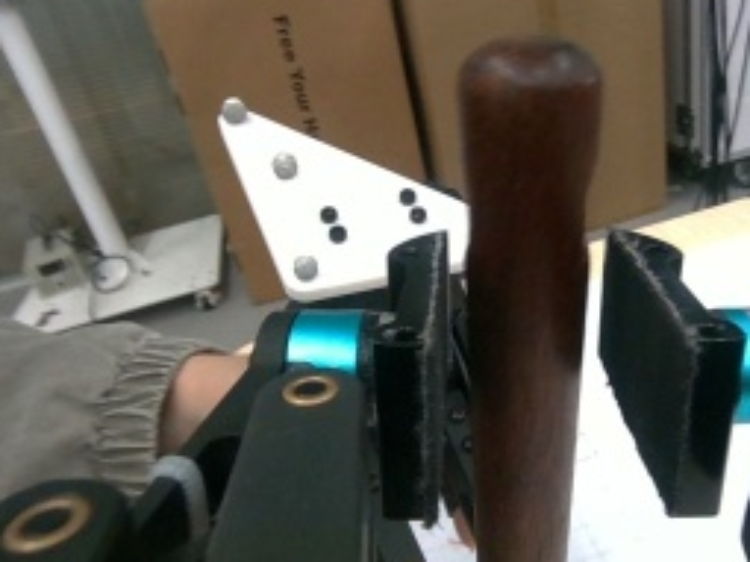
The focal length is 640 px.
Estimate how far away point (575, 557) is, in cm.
34.3
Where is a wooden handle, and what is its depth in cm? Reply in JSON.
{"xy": [525, 204], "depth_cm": 8.5}
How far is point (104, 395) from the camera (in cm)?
25.5
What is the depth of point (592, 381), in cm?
47.2
